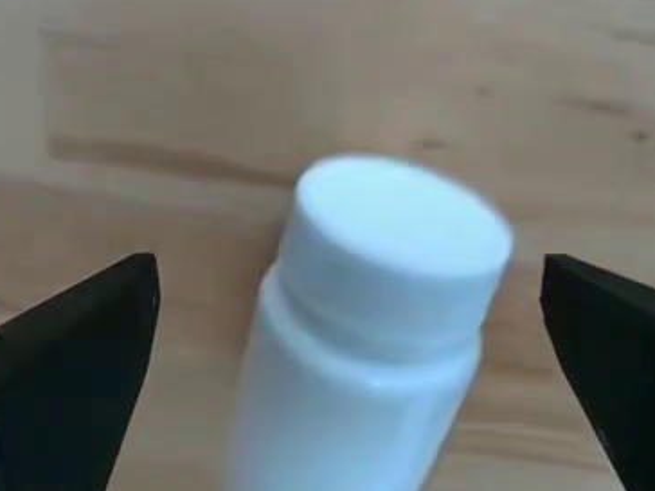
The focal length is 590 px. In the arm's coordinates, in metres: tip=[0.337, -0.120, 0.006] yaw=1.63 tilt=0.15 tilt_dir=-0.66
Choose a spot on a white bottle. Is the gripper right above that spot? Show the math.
White bottle: at (358, 382)
Spot straight below the gripper: (359, 233)
Gap right in the picture ≈ 0.001 m
Gap up in the picture ≈ -0.013 m
Picture right, in the arm's axes = (cos(yaw), sin(yaw)) = (cos(1.63), sin(1.63)) = (-0.059, 0.998)
Picture up, in the arm's axes = (-sin(yaw), cos(yaw)) = (-0.998, -0.059)
Move = gap right · picture right + gap up · picture up = 0.001 · (-0.059, 0.998) + (-0.013) · (-0.998, -0.059) = (0.013, 0.002) m
New position = tip + move = (0.337, -0.120) + (0.013, 0.002) = (0.350, -0.118) m
Length of the move = √(0.013² + 0.002²) = 0.013 m
Lined up (within 0.02 m)? 0.013 < 0.02, so yes
